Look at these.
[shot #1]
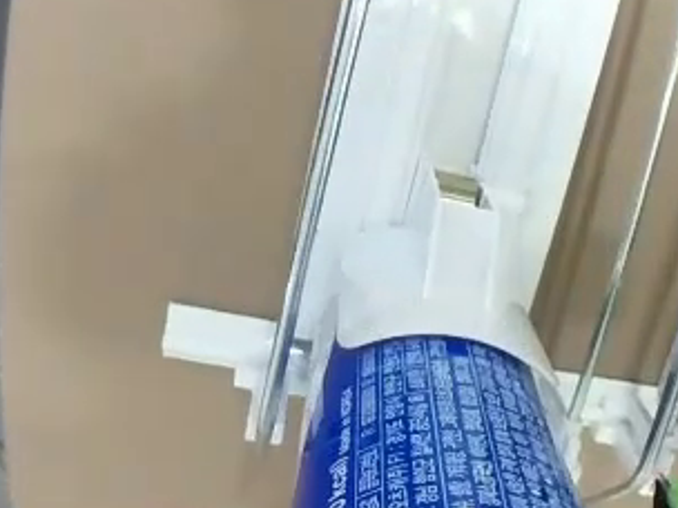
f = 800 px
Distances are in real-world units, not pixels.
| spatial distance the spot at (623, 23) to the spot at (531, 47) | 2.7 cm |
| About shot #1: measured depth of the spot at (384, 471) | 12.0 cm |
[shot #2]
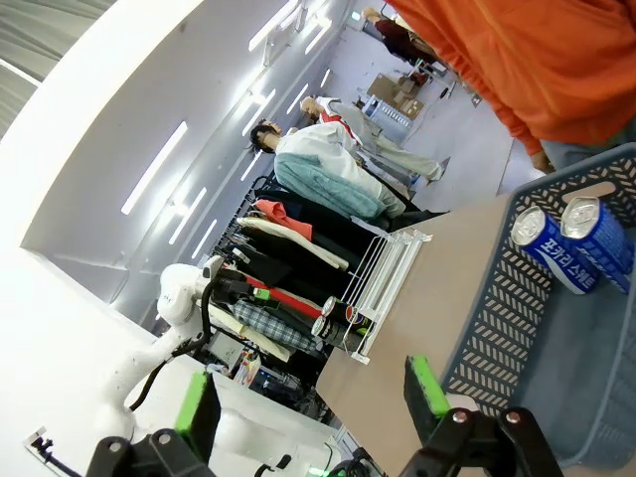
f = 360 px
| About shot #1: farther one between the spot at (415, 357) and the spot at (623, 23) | The spot at (623, 23) |
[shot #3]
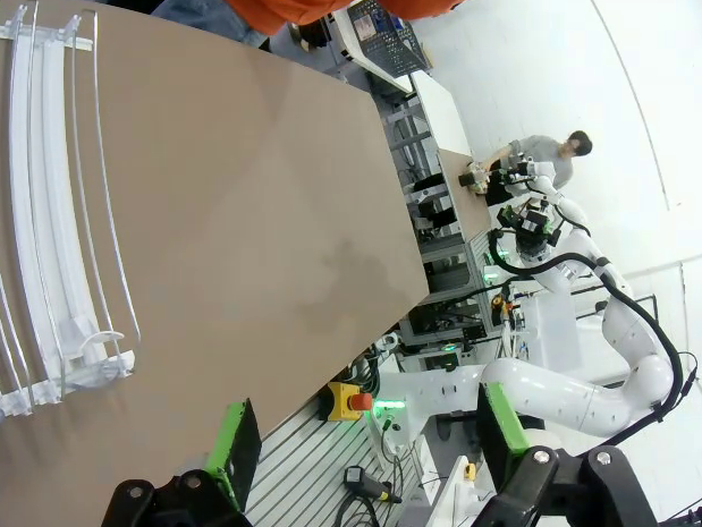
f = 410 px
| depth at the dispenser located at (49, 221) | 30.8 cm |
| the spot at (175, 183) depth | 46.3 cm |
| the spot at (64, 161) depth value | 33.0 cm |
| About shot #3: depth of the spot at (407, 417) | 94.7 cm |
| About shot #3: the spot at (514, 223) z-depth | 91.3 cm |
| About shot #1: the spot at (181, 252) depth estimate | 22.6 cm |
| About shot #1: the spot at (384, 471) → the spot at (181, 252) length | 12.3 cm |
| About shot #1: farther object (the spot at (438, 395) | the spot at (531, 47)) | The spot at (531, 47) |
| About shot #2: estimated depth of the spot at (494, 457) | 8.2 cm |
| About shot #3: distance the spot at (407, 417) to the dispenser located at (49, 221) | 87.1 cm |
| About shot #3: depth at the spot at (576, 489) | 8.9 cm |
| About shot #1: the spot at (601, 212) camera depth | 21.8 cm |
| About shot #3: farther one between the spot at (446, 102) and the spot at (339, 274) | The spot at (446, 102) |
